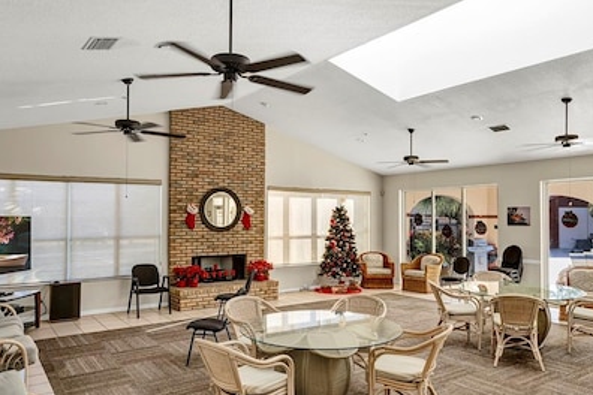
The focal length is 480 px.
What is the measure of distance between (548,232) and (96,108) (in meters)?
7.93

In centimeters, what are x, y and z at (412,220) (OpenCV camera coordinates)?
(283, 56, 1145)

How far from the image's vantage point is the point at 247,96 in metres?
8.79

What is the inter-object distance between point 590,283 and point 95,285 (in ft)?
25.6

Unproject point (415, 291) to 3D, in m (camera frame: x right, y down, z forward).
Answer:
(2.57, 2.01, 10.10)

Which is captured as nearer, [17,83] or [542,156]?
[17,83]

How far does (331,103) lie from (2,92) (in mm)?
4581

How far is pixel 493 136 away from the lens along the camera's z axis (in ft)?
25.6

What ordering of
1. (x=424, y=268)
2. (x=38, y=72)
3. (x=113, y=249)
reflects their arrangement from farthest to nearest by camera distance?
(x=424, y=268)
(x=113, y=249)
(x=38, y=72)

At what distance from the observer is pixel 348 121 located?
8519 millimetres

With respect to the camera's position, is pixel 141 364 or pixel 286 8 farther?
pixel 141 364

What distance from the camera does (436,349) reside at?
3.38 m

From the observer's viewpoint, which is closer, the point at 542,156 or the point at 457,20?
the point at 457,20

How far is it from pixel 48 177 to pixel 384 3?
6.42 m

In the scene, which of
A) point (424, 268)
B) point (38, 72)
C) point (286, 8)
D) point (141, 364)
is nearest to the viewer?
point (286, 8)

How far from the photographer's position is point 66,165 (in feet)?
26.4

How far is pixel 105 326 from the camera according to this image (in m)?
7.28

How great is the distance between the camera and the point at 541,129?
7.10m

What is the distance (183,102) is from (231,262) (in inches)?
148

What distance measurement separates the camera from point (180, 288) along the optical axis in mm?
8542

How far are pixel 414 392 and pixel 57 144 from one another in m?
6.92

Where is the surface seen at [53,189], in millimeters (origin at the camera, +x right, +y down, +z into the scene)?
(-3918, -133, 7973)

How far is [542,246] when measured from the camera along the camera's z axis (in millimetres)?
8604
